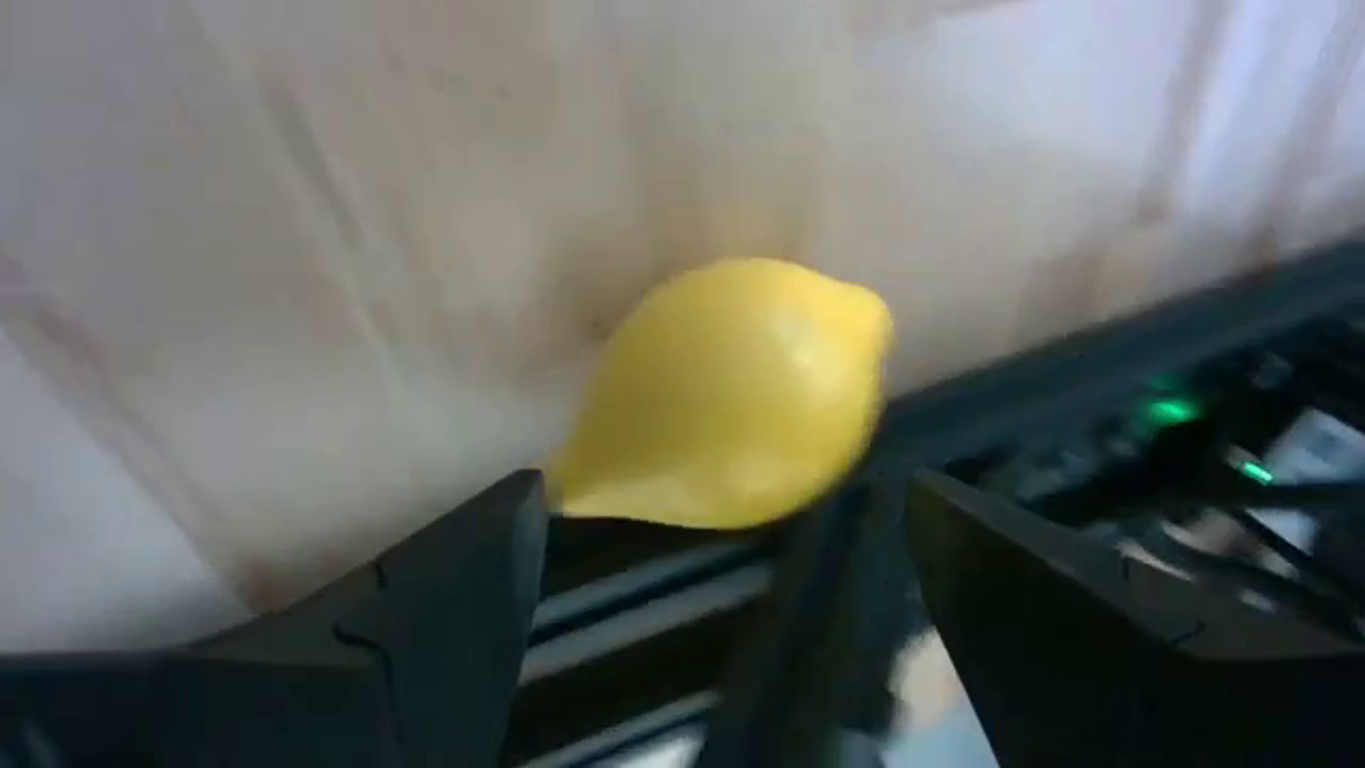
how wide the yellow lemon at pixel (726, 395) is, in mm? 51
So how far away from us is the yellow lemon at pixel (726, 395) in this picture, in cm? 10.9
